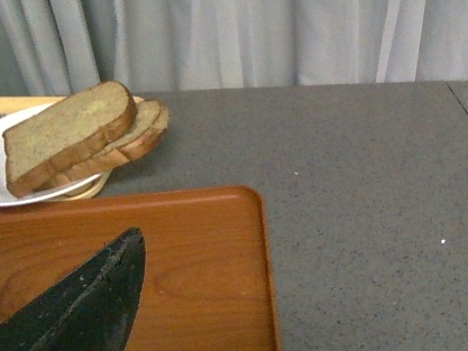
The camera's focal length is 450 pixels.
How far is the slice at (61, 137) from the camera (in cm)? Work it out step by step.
True size ≈ 14.5 cm
Edge pixels: (6, 167), (133, 99)
Size in the image = √((133 − 6)² + (167 − 99)²) = 144 px
Distance from the camera = focal length × true size / size in the image = 450 × 14.5 / 144 = 45.3 cm
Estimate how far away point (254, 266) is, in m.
0.40
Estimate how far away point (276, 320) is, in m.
0.35
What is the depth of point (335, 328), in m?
0.35
